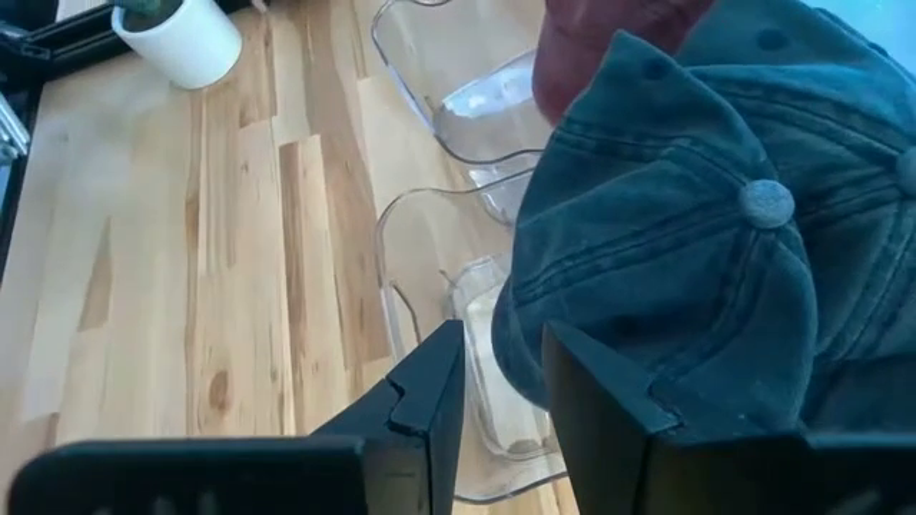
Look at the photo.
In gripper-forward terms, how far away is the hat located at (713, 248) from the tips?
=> 6 cm
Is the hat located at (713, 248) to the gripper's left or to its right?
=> Right
